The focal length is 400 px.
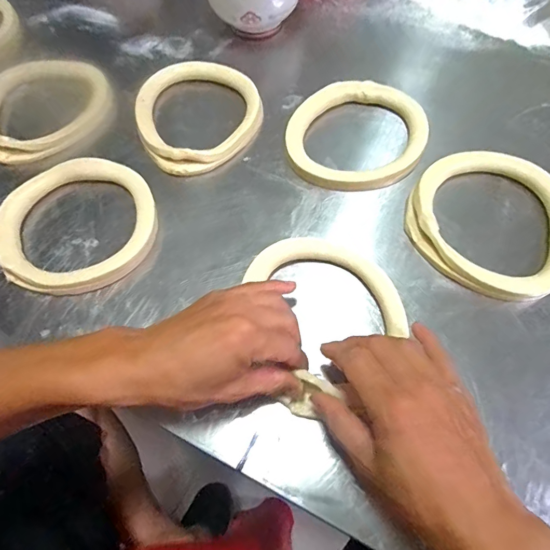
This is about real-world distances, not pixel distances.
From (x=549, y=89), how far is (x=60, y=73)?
24.86 inches

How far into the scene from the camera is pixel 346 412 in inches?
11.09

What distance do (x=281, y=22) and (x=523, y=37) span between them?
1.109 ft

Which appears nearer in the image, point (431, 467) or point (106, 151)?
point (431, 467)

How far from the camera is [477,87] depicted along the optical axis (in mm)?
510

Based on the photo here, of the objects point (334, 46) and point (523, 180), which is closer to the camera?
point (523, 180)

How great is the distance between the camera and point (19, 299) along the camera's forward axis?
0.40 m

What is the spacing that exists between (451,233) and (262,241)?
0.20m

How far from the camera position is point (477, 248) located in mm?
407

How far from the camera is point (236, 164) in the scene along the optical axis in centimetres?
46.7

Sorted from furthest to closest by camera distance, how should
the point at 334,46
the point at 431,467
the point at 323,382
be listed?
1. the point at 334,46
2. the point at 323,382
3. the point at 431,467

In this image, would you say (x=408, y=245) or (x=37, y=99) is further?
(x=37, y=99)

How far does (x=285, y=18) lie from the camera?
1.896 feet

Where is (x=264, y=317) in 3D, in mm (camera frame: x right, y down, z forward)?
(-8, 32, 298)

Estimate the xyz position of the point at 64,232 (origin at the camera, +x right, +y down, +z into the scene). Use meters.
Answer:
(-0.225, -0.045, 0.427)

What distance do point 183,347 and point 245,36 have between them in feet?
1.64

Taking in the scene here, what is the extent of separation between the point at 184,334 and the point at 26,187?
0.30 m

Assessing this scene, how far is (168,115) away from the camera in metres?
0.51

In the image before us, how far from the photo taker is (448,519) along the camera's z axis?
222 millimetres

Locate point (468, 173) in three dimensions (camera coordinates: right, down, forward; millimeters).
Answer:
(209, -110, 431)

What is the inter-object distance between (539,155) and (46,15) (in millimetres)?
729

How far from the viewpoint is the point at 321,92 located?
0.49 metres

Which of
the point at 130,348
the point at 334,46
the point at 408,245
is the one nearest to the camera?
the point at 130,348
